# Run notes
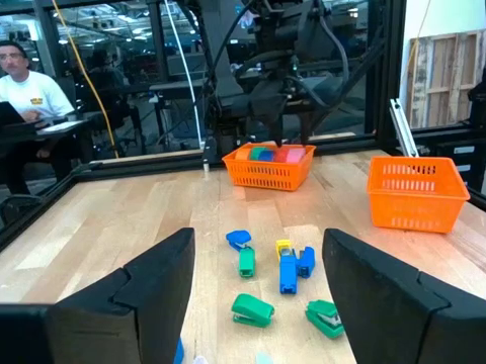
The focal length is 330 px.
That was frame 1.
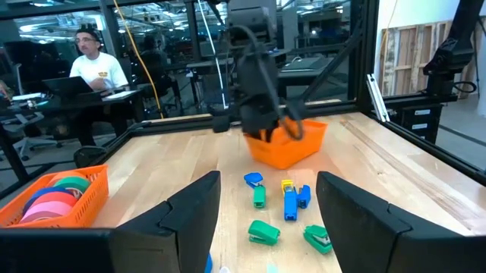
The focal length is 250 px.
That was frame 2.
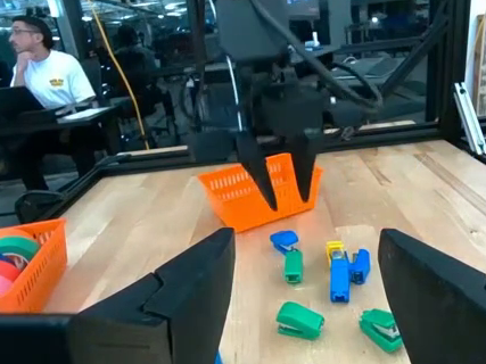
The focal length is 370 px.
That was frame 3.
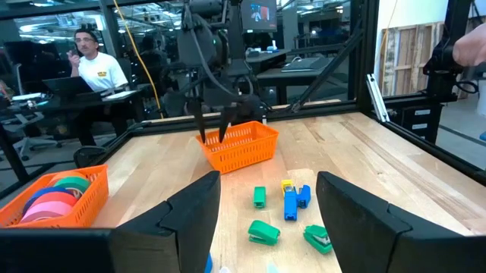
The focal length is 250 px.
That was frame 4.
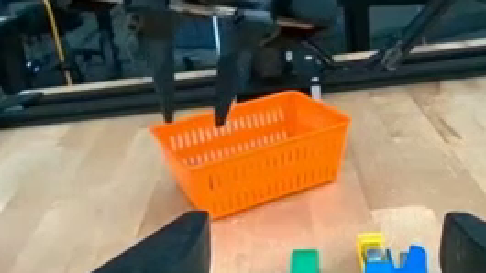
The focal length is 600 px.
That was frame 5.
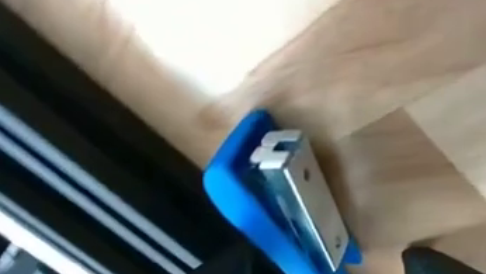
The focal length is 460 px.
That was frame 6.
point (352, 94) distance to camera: 0.08 meters
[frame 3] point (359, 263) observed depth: 0.37 meters
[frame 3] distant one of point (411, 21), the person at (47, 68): point (411, 21)
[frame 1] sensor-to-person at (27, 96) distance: 2.03 meters
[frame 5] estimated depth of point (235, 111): 0.59 meters
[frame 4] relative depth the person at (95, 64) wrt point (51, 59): -1.07 meters
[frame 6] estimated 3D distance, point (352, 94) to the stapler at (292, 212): 0.03 meters
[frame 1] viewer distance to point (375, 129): 0.79 meters
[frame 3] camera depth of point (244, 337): 0.33 meters
